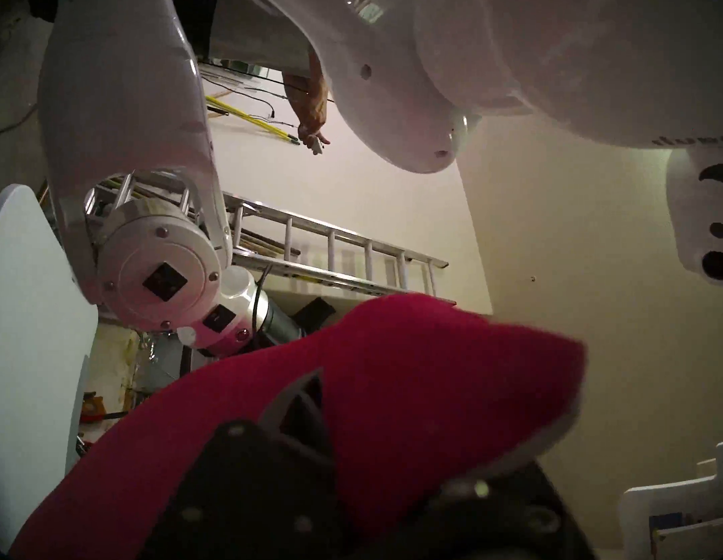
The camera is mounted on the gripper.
what depth is the spot at (537,212) at
I need it in feet. -> 8.2 ft
Estimate the distance that separates the spot at (499,306) and the spot at (406,115). I need it in feet. -> 9.0 ft
how far is it the spot at (328,266) to the spot at (537,212)
I need it in feet. -> 5.6 ft
Along the viewing direction, how far away is the spot at (406,115), in feet? -> 0.7 ft
Please identify which of the spot at (686,313) and the spot at (526,132) is nearest the camera. -> The spot at (686,313)
Give the 3D distance separating the spot at (526,132) and the spot at (686,313). I need it in feet. -> 6.5 ft
